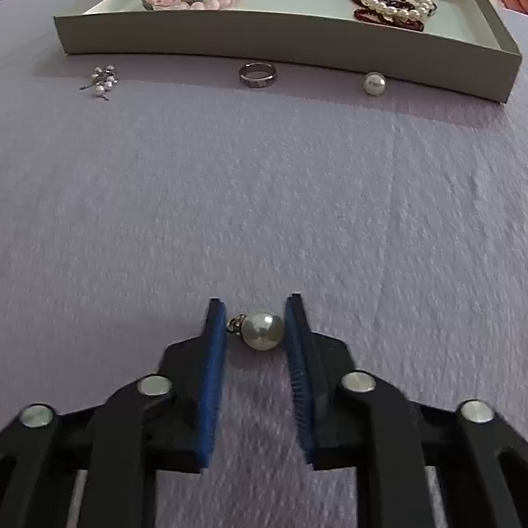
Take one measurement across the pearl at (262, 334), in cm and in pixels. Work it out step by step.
Real size ≈ 1.3 cm
Endpoints: (262, 311), (262, 351)
Size in the image = 351 − 311 = 40 px
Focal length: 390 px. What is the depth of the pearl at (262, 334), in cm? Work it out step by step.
Distance = focal length × real size / size in the image = 390 × 1.3 / 40 = 12.7 cm
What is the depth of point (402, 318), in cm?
12.5
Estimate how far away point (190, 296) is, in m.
0.14
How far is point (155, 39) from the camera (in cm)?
24.3
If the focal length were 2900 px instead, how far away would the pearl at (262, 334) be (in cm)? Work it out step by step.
Distance = focal length × real size / size in the image = 2900 × 1.3 / 40 = 94.2 cm
